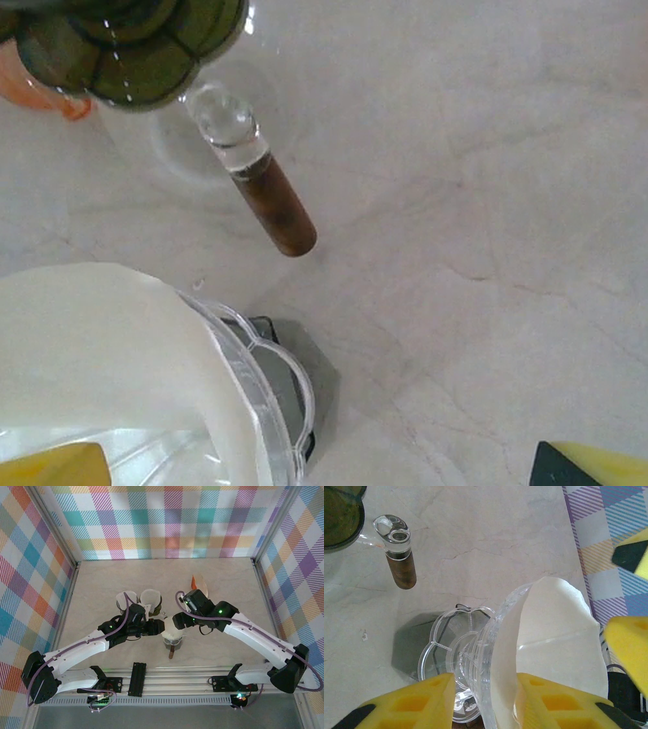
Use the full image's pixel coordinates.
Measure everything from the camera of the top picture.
fingertip-to-filter @ 73,339 distance	7.7 centimetres
